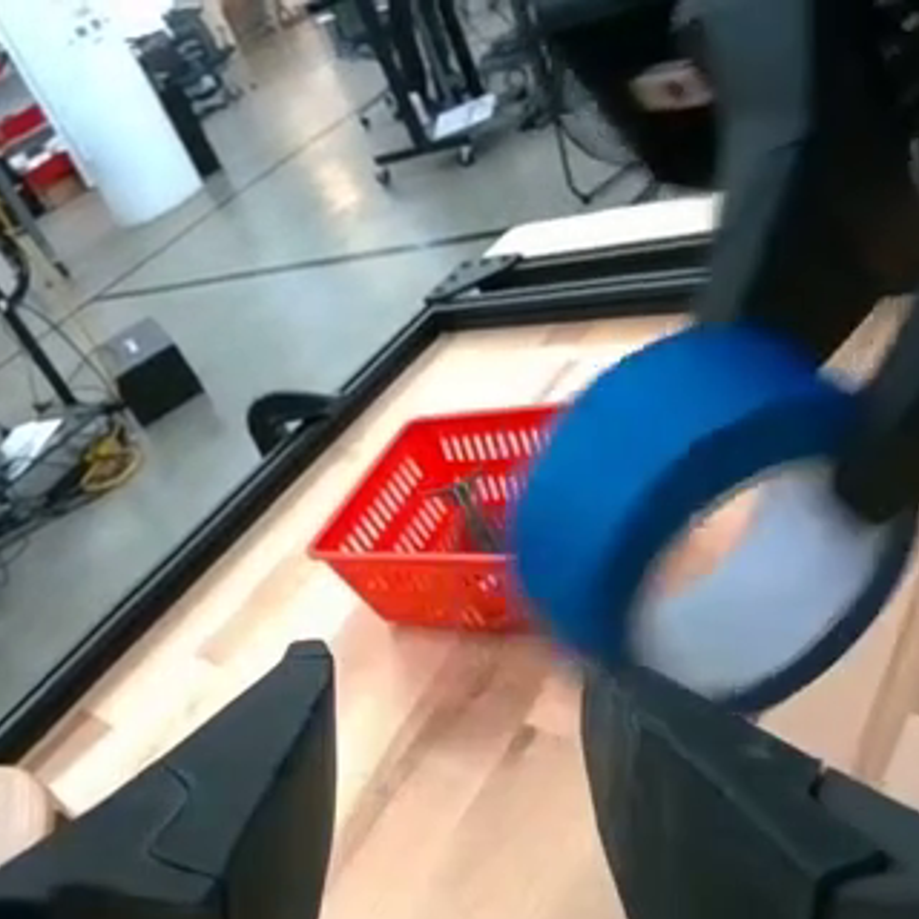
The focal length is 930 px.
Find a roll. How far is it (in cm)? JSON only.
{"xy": [707, 417], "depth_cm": 12.0}
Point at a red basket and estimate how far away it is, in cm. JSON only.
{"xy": [466, 455], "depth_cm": 49.0}
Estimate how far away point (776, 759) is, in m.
0.076
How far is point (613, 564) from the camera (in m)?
0.123
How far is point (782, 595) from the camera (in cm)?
13.3
